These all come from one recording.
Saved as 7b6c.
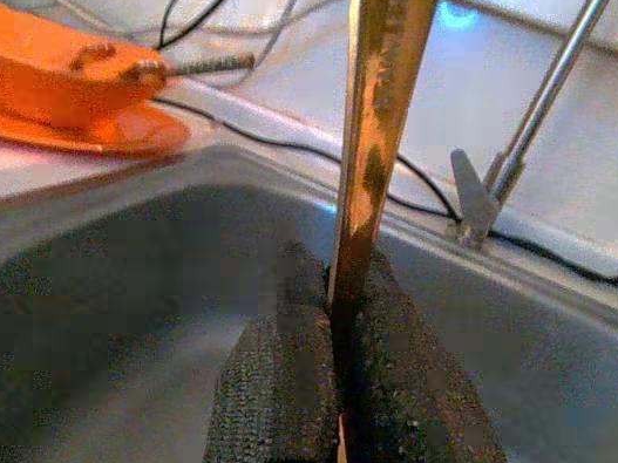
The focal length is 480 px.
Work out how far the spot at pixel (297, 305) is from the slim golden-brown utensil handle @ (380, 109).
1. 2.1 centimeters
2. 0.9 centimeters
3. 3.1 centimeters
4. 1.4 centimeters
3
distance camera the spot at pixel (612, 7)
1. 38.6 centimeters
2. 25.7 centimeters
1
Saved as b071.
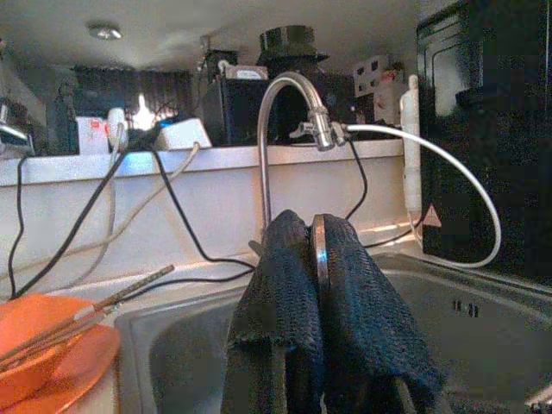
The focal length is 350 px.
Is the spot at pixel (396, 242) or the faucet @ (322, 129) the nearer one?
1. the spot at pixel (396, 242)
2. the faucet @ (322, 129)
2
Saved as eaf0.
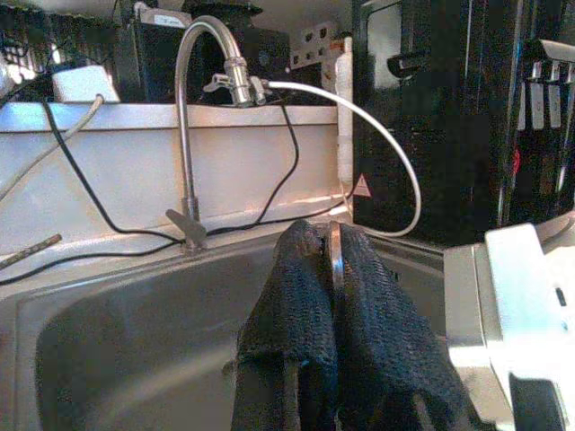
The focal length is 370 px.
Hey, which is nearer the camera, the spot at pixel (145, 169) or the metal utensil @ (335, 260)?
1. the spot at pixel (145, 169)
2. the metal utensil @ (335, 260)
2
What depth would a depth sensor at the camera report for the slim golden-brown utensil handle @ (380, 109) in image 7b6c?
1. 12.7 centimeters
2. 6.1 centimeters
2
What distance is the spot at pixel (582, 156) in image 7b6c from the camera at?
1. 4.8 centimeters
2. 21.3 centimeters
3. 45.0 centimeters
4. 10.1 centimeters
3
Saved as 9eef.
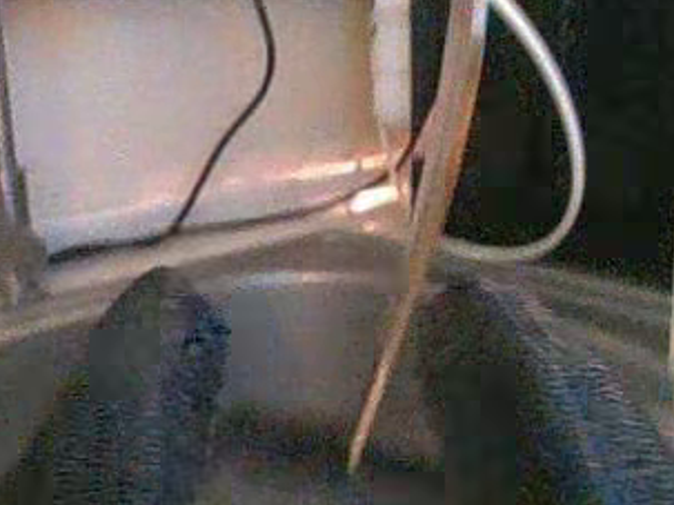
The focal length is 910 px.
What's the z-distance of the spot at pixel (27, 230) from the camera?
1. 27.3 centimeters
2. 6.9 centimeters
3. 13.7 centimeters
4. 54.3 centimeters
4
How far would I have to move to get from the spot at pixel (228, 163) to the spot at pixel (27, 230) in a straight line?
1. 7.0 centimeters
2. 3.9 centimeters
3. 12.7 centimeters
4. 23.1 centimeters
4
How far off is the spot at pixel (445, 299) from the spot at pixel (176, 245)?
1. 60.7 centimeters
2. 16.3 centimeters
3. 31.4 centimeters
1
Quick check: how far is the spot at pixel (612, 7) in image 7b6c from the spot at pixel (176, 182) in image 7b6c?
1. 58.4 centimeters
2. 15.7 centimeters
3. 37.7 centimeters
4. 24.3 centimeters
3
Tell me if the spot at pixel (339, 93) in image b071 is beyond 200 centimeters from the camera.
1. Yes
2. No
2
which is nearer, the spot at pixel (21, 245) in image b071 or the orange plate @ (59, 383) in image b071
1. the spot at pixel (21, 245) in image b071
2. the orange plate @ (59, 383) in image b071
2
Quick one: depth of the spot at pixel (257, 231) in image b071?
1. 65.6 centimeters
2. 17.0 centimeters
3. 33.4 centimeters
1
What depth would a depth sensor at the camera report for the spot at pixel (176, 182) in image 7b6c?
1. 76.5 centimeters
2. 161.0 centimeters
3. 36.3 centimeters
3
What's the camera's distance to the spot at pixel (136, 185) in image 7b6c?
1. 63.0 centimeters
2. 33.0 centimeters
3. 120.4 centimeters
2
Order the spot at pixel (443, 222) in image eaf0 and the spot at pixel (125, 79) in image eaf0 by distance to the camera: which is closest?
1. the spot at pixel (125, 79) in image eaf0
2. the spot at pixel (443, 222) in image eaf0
2
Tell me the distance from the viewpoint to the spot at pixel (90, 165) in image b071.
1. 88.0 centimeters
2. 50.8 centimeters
2
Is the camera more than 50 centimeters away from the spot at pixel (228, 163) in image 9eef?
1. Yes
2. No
1
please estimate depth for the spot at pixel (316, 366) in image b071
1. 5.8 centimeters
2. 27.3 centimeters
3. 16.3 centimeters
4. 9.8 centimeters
1
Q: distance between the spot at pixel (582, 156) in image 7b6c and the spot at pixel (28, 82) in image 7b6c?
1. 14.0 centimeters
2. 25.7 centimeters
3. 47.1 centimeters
3
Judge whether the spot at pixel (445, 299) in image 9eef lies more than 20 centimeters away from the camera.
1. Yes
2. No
2
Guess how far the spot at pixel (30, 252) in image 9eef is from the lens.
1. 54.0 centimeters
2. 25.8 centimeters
1
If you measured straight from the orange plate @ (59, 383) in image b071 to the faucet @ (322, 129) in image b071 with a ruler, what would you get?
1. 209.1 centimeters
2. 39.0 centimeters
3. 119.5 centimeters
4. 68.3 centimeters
2
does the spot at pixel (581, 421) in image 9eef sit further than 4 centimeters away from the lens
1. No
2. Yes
2
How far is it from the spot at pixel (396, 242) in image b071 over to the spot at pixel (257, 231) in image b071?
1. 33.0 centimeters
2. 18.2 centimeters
1
